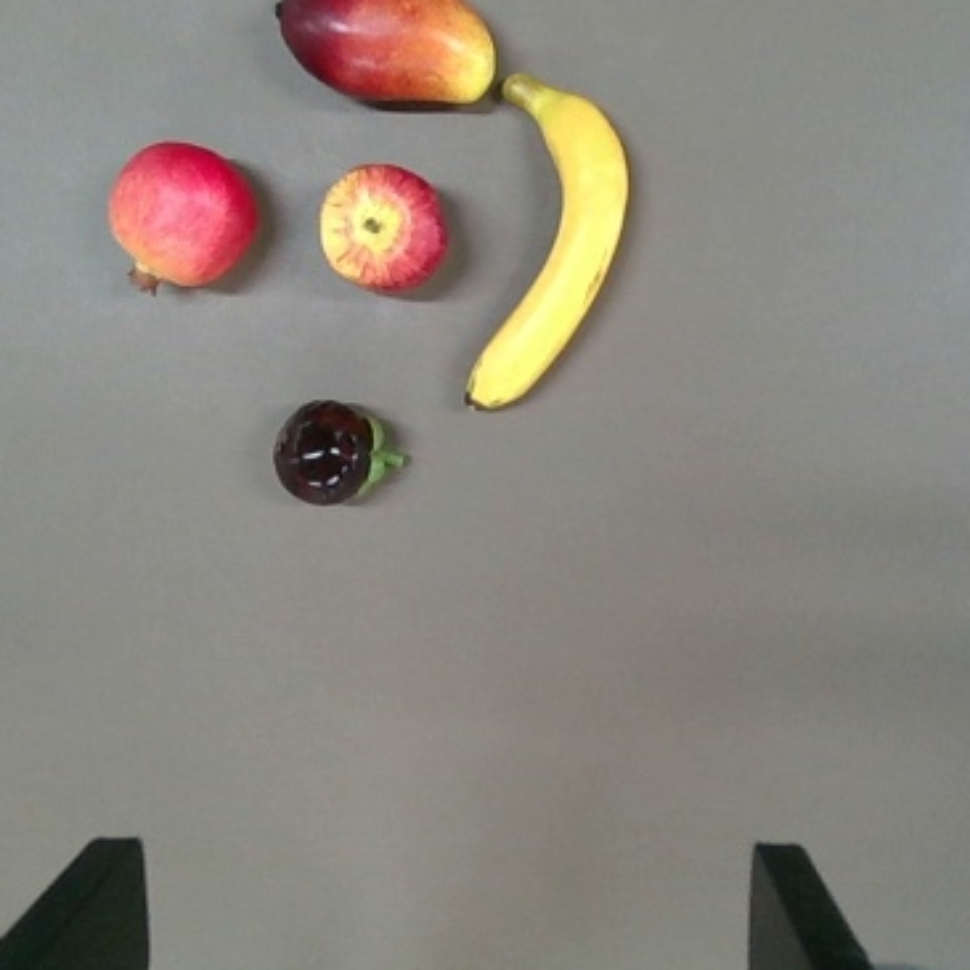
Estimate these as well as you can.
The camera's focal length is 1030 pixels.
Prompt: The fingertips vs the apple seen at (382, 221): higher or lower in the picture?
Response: Lower

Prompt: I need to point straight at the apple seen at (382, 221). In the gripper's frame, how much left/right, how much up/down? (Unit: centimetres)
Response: Left by 6.0 centimetres and up by 18.3 centimetres

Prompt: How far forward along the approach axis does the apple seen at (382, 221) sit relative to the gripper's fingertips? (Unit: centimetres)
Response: 40.7 centimetres

